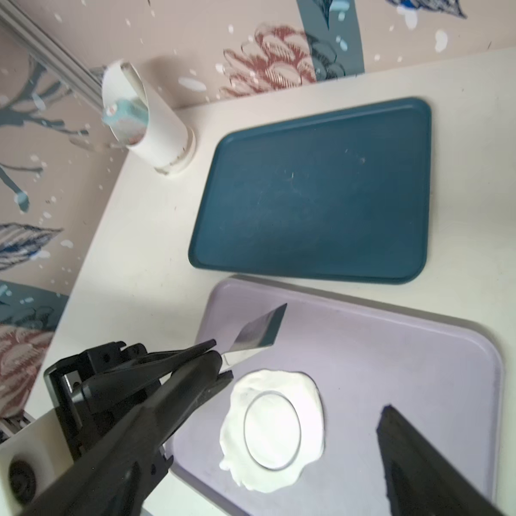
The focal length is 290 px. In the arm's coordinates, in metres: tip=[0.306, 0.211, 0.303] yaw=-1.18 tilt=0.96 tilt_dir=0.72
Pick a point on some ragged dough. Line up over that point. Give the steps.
Ragged dough: at (310, 397)
Spot straight below the gripper: (370, 403)
Gap right in the picture ≈ -0.070 m
Gap up in the picture ≈ 0.005 m
Picture right, in the arm's axes = (cos(yaw), sin(yaw)) = (cos(-1.18), sin(-1.18)) = (0.381, -0.925)
Picture up, in the arm's axes = (-sin(yaw), cos(yaw)) = (0.925, 0.381)
Move = gap right × picture right + gap up × picture up = -0.070 × (0.381, -0.925) + 0.005 × (0.925, 0.381) = (-0.022, 0.067) m
Target = tip + move = (0.306, 0.211) + (-0.022, 0.067) = (0.284, 0.278) m
Length of the move = √((-0.022)² + 0.067²) = 0.071 m
Already lined up (within 0.02 m)? 0.071 ≥ 0.02, so no
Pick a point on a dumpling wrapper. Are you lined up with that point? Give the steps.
Dumpling wrapper: at (273, 430)
Spot straight below the gripper: (370, 403)
Gap right in the picture ≈ -0.123 m
Gap up in the picture ≈ -0.031 m
Picture right, in the arm's axes = (cos(yaw), sin(yaw)) = (cos(-1.18), sin(-1.18)) = (0.381, -0.925)
Picture up, in the arm's axes = (-sin(yaw), cos(yaw)) = (0.925, 0.381)
Move = gap right × picture right + gap up × picture up = -0.123 × (0.381, -0.925) + (-0.031) × (0.925, 0.381) = (-0.076, 0.102) m
Target = tip + move = (0.306, 0.211) + (-0.076, 0.102) = (0.230, 0.313) m
Length of the move = √((-0.076)² + 0.102²) = 0.127 m
Lined up (within 0.02 m)? 0.127 ≥ 0.02, so no
